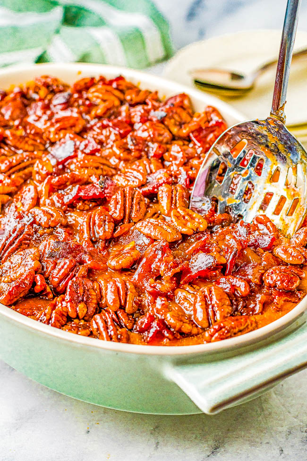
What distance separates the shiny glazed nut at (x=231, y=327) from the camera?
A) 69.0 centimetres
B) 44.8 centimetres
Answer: B
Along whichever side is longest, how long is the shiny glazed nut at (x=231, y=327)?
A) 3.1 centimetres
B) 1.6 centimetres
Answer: A
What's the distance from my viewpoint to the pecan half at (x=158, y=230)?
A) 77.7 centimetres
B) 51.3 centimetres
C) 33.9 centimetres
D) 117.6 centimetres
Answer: B
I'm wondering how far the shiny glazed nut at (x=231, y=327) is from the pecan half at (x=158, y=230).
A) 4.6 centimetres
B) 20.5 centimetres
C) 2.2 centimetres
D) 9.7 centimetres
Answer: D
